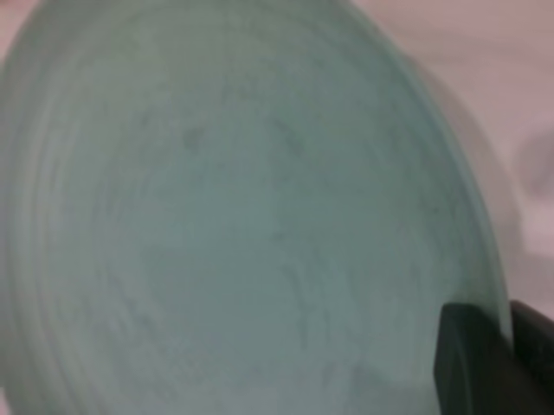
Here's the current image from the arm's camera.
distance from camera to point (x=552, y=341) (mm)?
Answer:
The distance between the lens and point (x=552, y=341) is 106 mm.
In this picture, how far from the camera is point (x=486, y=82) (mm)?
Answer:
From the viewpoint of this photo, point (x=486, y=82) is 188 mm away.
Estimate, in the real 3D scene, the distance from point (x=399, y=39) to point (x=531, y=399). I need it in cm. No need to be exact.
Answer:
Point (x=399, y=39) and point (x=531, y=399) are 14 cm apart.
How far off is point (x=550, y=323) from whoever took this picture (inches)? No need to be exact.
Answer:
Point (x=550, y=323) appears at a camera distance of 4 in.
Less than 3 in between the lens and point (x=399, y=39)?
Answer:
No
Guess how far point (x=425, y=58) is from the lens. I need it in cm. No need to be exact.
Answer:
The z-distance from the camera to point (x=425, y=58) is 19 cm.
